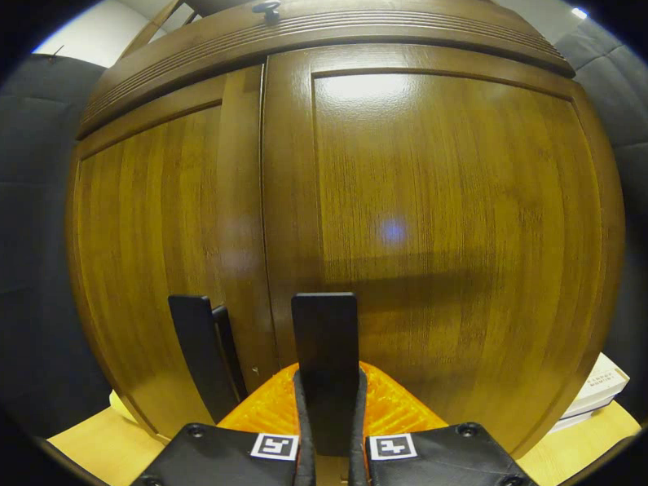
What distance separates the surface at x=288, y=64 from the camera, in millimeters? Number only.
140
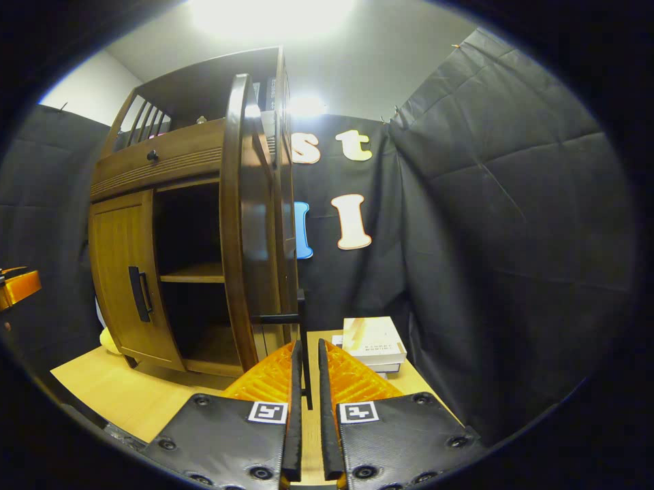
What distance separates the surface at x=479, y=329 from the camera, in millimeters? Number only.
562
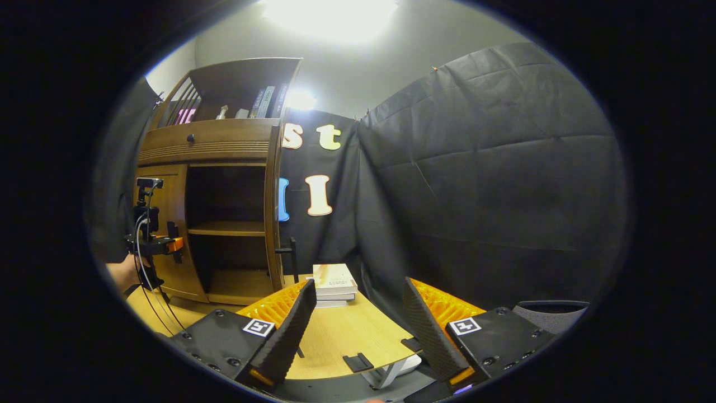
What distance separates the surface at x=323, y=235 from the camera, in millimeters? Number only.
1255
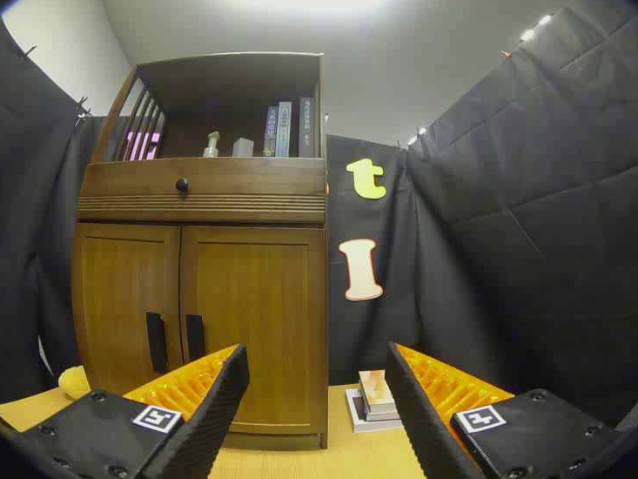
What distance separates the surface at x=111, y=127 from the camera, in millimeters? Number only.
519
